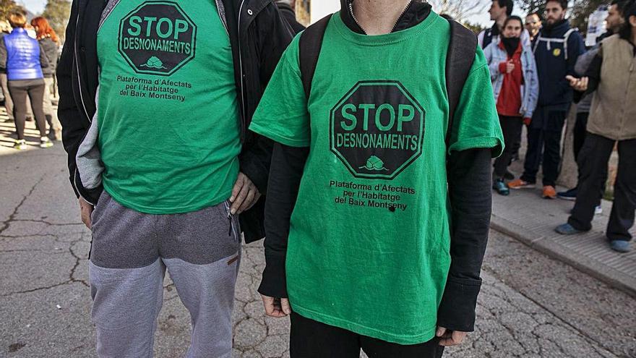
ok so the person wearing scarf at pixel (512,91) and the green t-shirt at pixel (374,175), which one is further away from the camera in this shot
person wearing scarf
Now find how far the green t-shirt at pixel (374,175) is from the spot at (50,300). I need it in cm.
207.4
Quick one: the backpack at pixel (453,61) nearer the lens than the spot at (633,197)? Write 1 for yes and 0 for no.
1
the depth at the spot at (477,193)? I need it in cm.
132.9
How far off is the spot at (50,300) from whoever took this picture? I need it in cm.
271.8
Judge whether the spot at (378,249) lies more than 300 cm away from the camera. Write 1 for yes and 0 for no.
0
